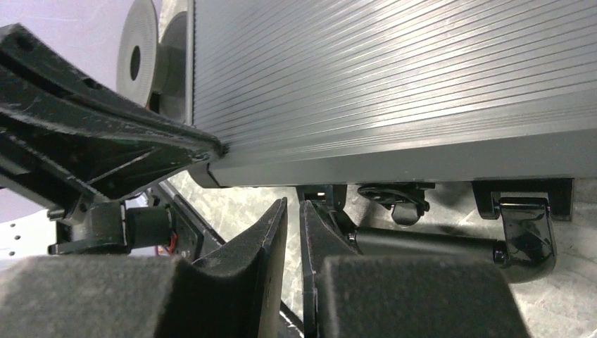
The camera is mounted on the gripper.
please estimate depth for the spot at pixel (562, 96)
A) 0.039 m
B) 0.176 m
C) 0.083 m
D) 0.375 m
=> C
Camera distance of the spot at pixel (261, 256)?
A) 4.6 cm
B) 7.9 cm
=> B
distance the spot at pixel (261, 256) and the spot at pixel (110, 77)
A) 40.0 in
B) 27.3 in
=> B
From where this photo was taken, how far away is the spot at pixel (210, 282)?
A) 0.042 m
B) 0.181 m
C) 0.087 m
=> A
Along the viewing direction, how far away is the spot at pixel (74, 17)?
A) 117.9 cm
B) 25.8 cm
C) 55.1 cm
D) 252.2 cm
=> C
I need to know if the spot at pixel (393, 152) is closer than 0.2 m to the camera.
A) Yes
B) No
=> A
